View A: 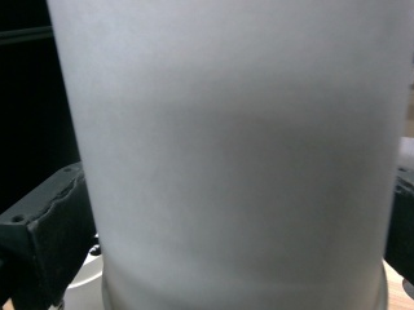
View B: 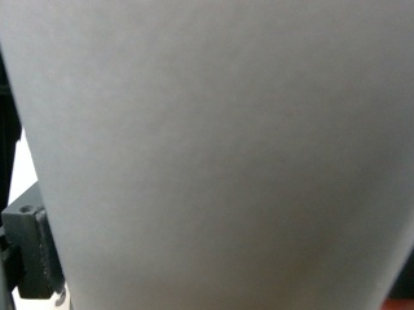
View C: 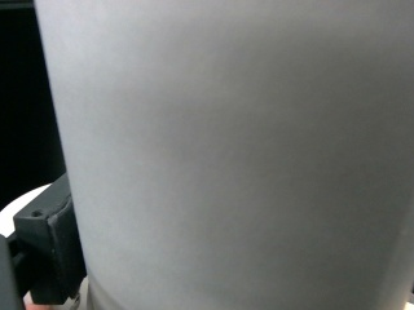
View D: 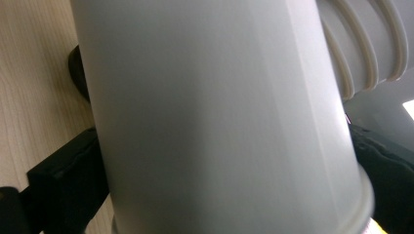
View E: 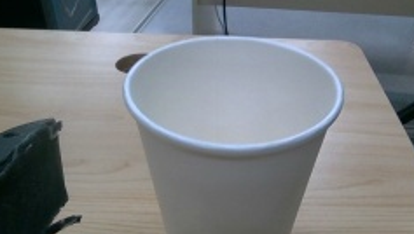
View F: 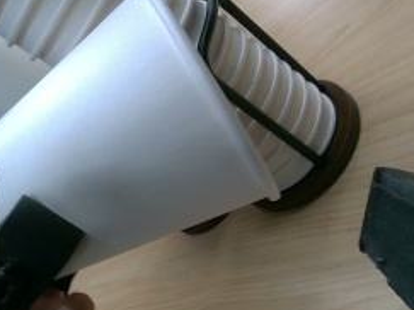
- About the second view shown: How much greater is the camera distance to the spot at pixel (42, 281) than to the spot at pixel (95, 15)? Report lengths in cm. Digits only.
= 3.3
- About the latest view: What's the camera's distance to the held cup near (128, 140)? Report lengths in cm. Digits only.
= 10.7
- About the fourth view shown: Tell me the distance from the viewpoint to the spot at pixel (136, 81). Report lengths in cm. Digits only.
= 4.9
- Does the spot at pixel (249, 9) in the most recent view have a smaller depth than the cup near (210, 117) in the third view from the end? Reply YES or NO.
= NO
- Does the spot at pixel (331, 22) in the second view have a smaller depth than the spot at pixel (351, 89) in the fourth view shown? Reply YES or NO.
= YES
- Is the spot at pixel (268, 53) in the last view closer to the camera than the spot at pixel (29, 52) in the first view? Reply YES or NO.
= YES
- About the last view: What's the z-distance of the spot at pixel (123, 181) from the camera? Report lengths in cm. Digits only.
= 11.2
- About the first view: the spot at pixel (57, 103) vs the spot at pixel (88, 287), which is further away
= spot at pixel (57, 103)
